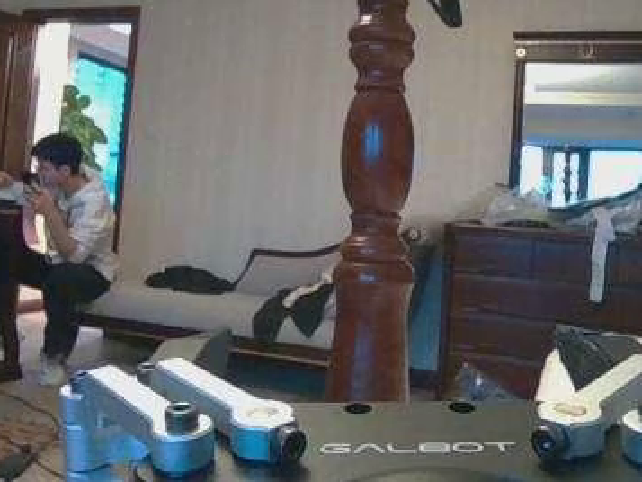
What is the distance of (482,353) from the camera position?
10.623ft

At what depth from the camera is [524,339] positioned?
316.9 cm

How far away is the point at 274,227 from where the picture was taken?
411.7 cm

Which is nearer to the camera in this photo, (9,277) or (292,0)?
(9,277)

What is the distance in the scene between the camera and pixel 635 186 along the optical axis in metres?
3.384

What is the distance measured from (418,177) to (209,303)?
1277 millimetres

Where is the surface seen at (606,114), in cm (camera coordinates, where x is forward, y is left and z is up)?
(342.3, -142.6, 63.1)

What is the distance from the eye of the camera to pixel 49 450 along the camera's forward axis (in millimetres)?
2526

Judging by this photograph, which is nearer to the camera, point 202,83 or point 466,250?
point 466,250

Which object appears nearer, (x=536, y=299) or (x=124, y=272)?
(x=536, y=299)

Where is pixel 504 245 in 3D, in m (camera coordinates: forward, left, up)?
(3.181, -0.829, -0.019)

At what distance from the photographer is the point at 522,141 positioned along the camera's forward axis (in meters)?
3.560

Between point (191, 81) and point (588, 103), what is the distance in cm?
232.4

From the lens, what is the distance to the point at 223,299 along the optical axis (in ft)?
11.724

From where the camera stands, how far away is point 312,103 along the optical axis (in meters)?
4.034

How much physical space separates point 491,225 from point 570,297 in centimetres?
46.9

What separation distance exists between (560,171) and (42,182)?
8.232 feet

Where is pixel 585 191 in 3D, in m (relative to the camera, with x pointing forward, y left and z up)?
(3.468, -1.321, 0.246)

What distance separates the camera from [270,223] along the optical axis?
4122mm

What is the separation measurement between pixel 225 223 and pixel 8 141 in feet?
5.353

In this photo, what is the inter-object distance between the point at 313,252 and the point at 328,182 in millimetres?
401
